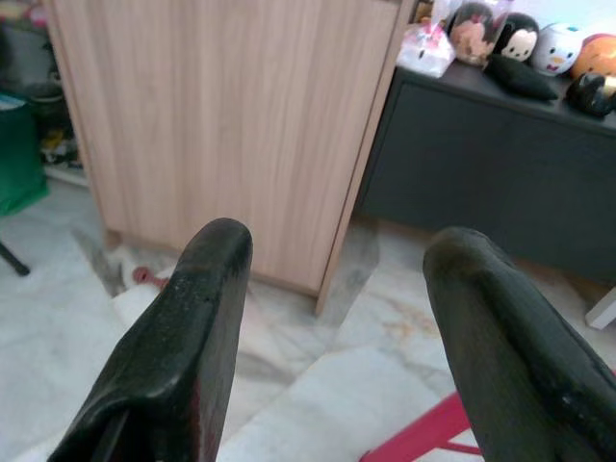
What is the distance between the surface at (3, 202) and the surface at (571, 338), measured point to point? 125.8 centimeters.
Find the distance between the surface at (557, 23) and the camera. 92.4 centimeters.
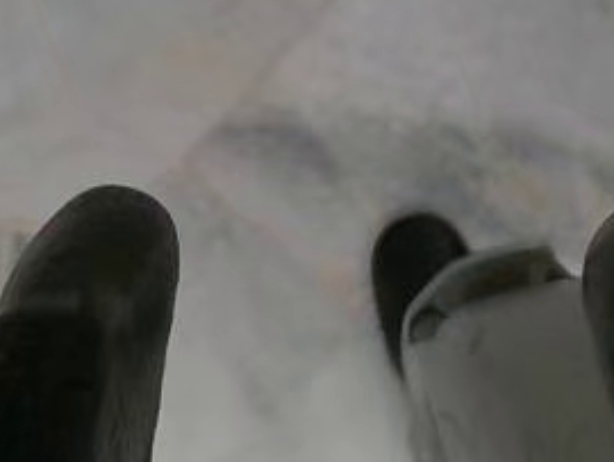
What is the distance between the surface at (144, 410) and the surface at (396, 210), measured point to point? 53.2 centimeters.
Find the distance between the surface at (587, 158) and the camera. 60.8 centimeters.
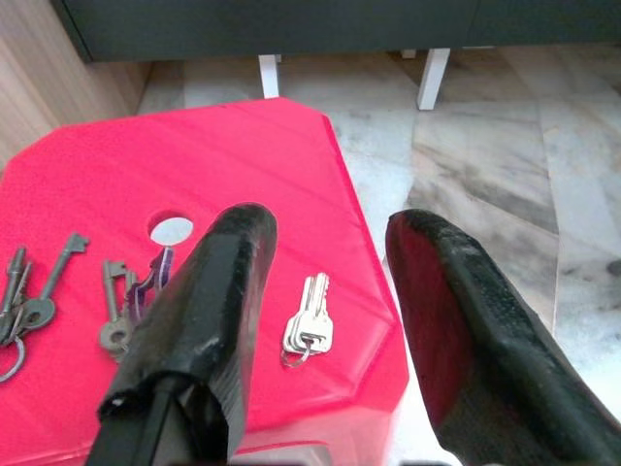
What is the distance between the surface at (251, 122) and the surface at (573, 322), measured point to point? 66.7 centimeters.
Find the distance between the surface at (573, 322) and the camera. 68.0 centimeters.
